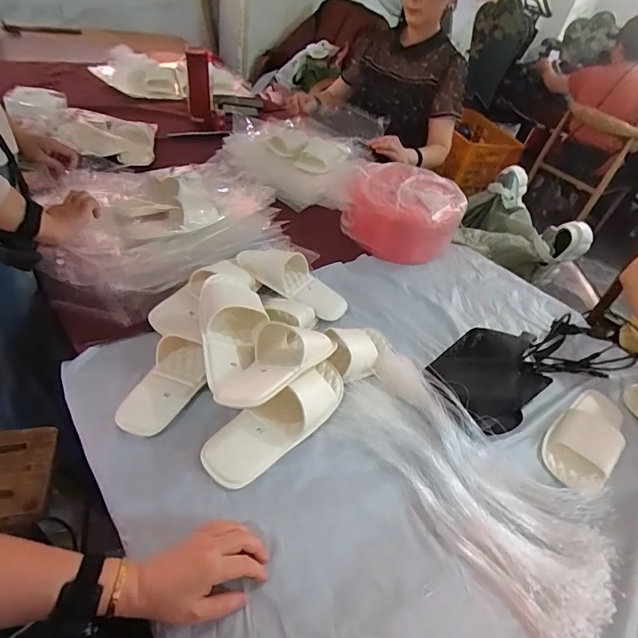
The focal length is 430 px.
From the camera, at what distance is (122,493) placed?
0.554 meters

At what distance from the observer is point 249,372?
623mm

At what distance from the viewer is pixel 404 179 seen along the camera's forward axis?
1.083 metres

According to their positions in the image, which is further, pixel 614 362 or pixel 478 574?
pixel 614 362

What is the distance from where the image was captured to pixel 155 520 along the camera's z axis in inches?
20.88

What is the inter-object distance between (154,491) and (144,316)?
1.103 ft

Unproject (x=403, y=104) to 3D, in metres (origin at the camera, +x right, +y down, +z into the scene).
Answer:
(0.287, -0.732, 1.464)

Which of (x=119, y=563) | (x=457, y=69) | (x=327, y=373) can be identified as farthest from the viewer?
(x=457, y=69)

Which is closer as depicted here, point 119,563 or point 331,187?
point 119,563

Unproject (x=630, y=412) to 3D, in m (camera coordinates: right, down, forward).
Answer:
(0.561, 0.168, 0.772)

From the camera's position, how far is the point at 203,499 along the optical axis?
1.818 feet

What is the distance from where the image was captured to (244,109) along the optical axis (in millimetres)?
1671

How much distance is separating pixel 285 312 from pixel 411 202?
44.1cm

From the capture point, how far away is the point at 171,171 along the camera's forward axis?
3.444 ft

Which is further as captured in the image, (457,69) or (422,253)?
(457,69)

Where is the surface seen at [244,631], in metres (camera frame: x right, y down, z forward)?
(-0.079, 0.331, 0.455)

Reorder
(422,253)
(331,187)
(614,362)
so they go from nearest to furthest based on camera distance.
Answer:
(614,362)
(422,253)
(331,187)

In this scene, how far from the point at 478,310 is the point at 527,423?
297mm

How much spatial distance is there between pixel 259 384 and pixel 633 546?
0.553 meters

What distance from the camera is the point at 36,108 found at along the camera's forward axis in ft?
3.843

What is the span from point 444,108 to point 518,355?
3.482ft

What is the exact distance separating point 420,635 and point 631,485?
16.59 inches

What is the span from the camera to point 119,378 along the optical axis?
665 millimetres
